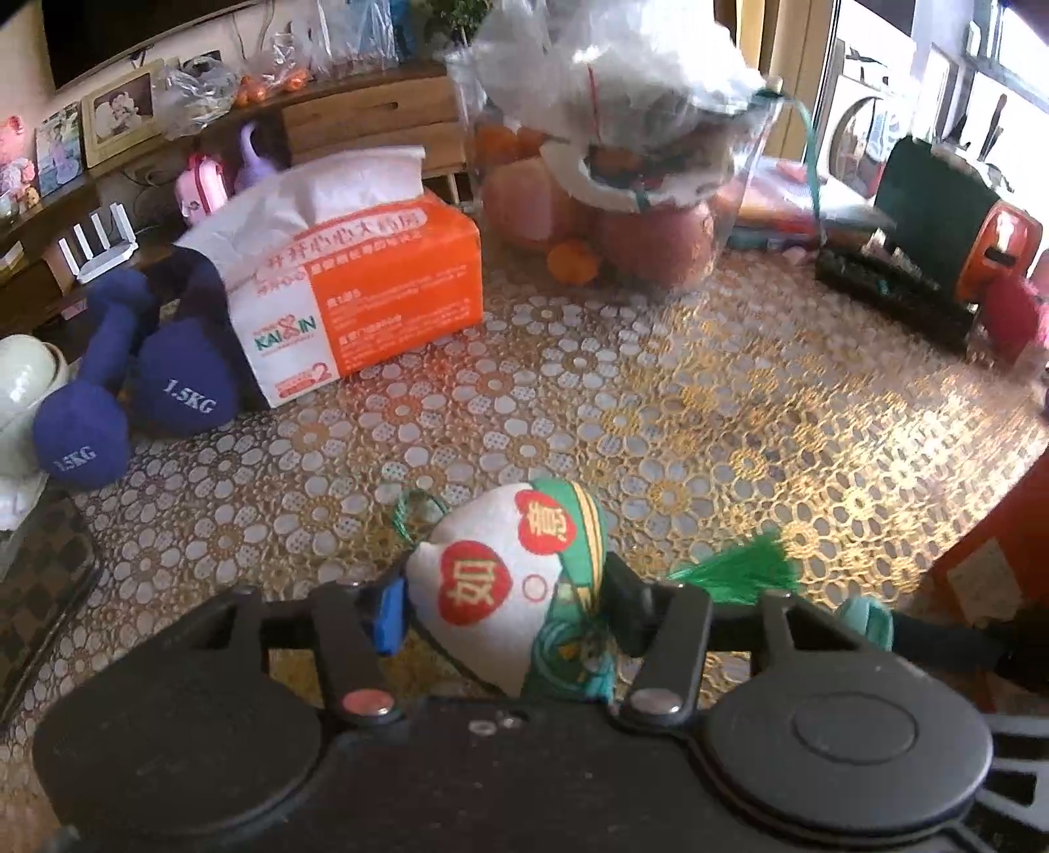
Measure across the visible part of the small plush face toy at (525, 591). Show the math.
Real span ~ 4.9 cm
Edges: (408, 598), (599, 587)
Apparent span = sqrt((599 - 408)**2 + (598 - 587)**2) = 191 px
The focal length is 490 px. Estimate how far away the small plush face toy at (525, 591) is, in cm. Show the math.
Depth = focal length * real span / apparent span = 490 * 4.9 / 191 = 12.6 cm
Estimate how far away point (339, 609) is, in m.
0.09
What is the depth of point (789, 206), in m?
0.33
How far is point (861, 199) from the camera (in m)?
0.36
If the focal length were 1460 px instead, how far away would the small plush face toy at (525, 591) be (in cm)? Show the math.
Depth = focal length * real span / apparent span = 1460 * 4.9 / 191 = 37.5 cm
